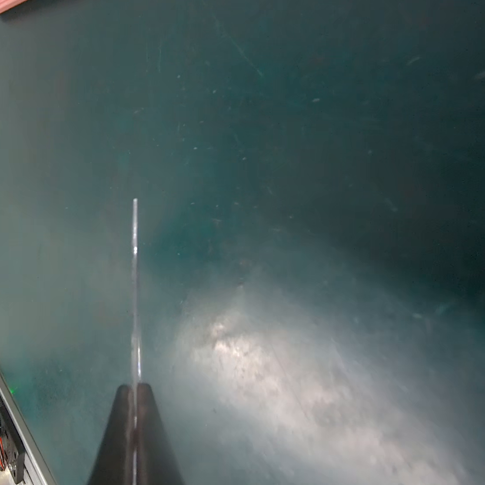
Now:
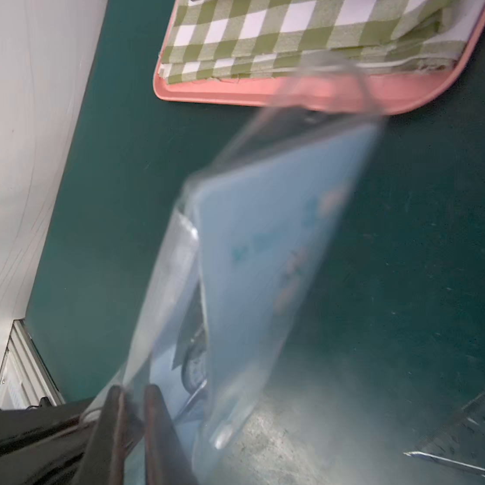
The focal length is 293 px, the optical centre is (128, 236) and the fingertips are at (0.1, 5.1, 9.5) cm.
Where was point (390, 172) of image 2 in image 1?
[145, 28]
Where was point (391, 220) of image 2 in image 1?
[151, 85]
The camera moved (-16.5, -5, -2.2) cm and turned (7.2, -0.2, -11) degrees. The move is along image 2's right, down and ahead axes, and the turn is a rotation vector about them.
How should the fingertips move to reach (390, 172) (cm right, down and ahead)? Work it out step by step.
In image 1: (145, 28)
Lens distortion: small
Without the rotation = (145, 28) rotated by (-7.2, 0.2, 11) degrees = (178, 85)
Shift in x = 178 − 390 = -212 px
Pixels from centre = 178 − 128 = 50 px
Depth = (focal length × move right − pixels from centre × move ahead) ÷ shift = (293 × (-16.5) − 50 × (-2.2)) ÷ (-212) = (-4834.5 − (-110)) ÷ (-212) = -4724.5 ÷ (-212) = 22.3 cm
Right of the camera ≈ 19.9 cm
Down from the camera ≈ -4.5 cm
Offset = (right, down, depth) − fingertips = (19.9, -4.5, 22.3) − (0.1, 5.1, 9.5) = (19.8, -9.6, 12.8) cm
Is that point where the fingertips would close? no
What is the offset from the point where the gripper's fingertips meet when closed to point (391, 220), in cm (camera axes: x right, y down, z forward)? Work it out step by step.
In image 1: (151, 85)
Lens distortion: small
Without the rotation = (151, 85) rotated by (-7.2, 0.2, 11) degrees = (174, 135)
Shift in x = 174 − 391 = -217 px
Pixels from centre = 174 − 128 = 46 px
Depth = (focal length × move right − pixels from centre × move ahead) ÷ shift = (293 × (-16.5) − 46 × (-2.2)) ÷ (-217) = (-4834.5 − (-101.2)) ÷ (-217) = -4733.3 ÷ (-217) = 21.8 cm
Right of the camera = (x − centre x) × depth ÷ focal length = (391 − 128) × 21.8 ÷ 293 = 19.6 cm
Down from the camera = (y − centre y) × depth ÷ focal length = (220 − 236) × 21.8 ÷ 293 = -1.2 cm
Offset = (right, down, depth) − fingertips = (19.6, -1.2, 21.8) − (0.1, 5.1, 9.5) = (19.5, -6.3, 12.3) cm
Is that point where the fingertips would close? no
